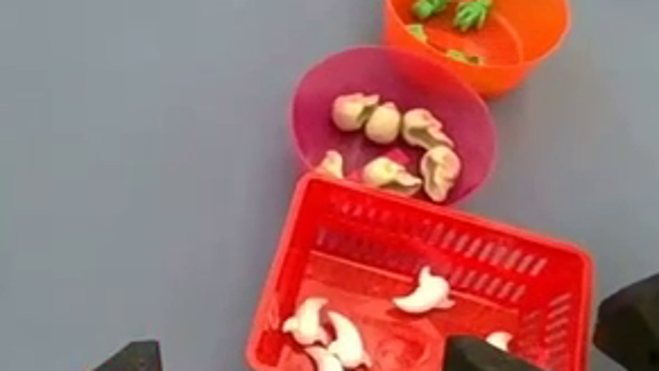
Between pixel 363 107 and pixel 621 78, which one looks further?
pixel 621 78

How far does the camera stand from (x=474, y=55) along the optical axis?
524mm

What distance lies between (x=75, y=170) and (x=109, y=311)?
0.095 m

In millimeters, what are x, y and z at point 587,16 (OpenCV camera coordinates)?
(183, -119, 572)

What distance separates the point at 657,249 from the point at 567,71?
0.142m

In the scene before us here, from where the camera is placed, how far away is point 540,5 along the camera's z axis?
0.518 metres

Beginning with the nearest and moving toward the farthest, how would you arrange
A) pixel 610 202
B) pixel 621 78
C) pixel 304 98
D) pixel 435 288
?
pixel 435 288 < pixel 304 98 < pixel 610 202 < pixel 621 78

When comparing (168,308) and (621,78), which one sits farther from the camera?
(621,78)

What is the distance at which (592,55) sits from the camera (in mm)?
551

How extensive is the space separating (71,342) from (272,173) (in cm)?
15.7

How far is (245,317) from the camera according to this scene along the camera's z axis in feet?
1.284

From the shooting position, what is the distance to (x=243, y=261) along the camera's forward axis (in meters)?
0.411

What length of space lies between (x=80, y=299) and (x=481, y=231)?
214mm

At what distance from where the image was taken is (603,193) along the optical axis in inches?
19.02

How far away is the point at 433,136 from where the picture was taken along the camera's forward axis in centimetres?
45.5

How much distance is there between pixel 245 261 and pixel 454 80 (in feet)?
0.551

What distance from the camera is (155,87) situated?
469mm

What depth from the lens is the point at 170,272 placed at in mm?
398

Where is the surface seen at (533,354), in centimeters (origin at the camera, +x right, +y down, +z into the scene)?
(10.4, 8.8, 38.9)

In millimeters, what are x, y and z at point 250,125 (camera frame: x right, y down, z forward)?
(-51, -37, 465)

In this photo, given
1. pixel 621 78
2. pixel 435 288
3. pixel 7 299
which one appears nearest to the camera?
pixel 7 299

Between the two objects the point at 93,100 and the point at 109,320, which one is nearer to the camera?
the point at 109,320
